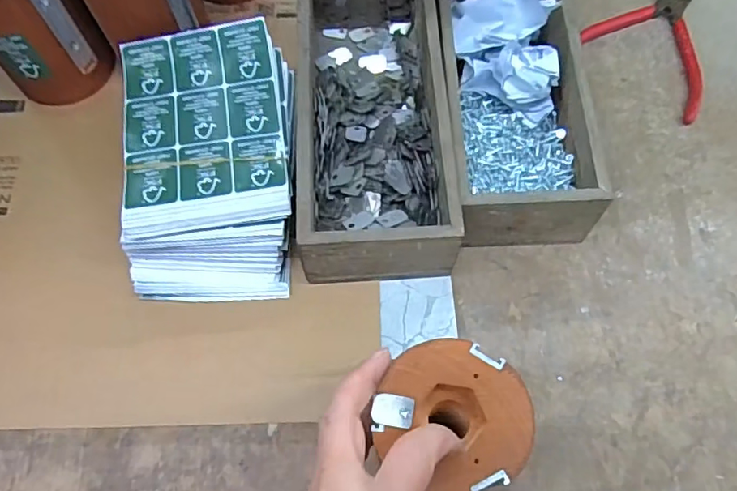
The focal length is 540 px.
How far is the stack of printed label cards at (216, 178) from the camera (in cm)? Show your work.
Endpoints: (207, 26), (205, 302)
Actual span ≈ 19.3 cm
Span in the image = √((207 - 205)² + (302 - 26)²) = 276 px
Distance from the camera = focal length × actual span / span in the image = 540 × 19.3 / 276 = 37.8 cm
